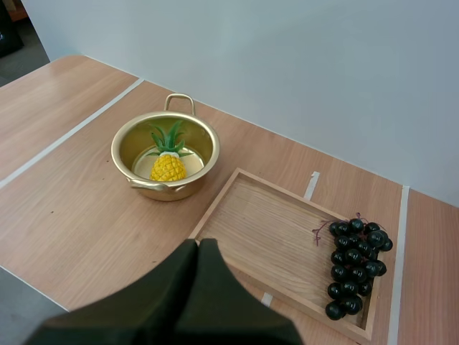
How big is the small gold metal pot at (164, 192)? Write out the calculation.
Actual size: about 16.3 cm
Edge pixels: (141, 115), (195, 192)
Size in the image = sqrt((195 - 141)^2 + (192 - 115)^2) = 94 px
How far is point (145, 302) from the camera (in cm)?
6.2
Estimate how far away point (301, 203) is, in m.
0.459
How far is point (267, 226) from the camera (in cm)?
43.7
